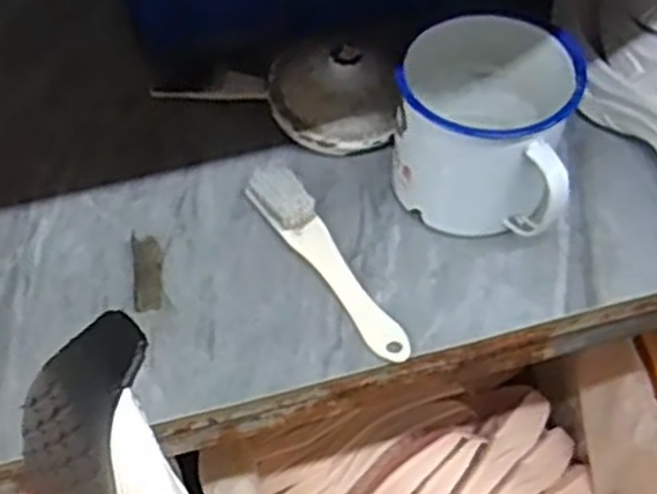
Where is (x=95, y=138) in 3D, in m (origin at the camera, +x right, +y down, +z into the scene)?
(-0.167, -0.076, 0.639)

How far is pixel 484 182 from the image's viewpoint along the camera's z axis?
56.6 cm

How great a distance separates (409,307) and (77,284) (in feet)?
0.682

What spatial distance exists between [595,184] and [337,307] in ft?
0.661

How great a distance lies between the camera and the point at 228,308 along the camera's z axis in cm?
54.3

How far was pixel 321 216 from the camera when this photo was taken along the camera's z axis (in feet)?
1.912

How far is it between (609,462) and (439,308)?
22.85 inches

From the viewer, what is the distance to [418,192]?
58.0 centimetres

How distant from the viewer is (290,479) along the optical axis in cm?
101.2

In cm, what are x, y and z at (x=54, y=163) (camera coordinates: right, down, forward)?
(-19.2, -5.7, 62.3)

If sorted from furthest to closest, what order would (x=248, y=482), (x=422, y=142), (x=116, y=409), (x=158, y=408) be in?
(x=248, y=482)
(x=422, y=142)
(x=158, y=408)
(x=116, y=409)

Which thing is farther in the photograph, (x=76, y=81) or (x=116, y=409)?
(x=76, y=81)

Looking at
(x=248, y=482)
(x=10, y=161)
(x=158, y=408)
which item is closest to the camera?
(x=158, y=408)

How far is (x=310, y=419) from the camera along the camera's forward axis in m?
0.527

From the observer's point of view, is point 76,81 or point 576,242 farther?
point 76,81

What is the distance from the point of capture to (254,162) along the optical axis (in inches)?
24.47

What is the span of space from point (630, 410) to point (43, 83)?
68.2 cm

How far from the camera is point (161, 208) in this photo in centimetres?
59.6

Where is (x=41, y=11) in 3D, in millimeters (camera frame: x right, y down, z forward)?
(-228, -183, 717)

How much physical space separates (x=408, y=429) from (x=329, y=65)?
57.1 cm

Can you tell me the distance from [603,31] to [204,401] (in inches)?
14.95

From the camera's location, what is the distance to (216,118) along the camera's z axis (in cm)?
64.5
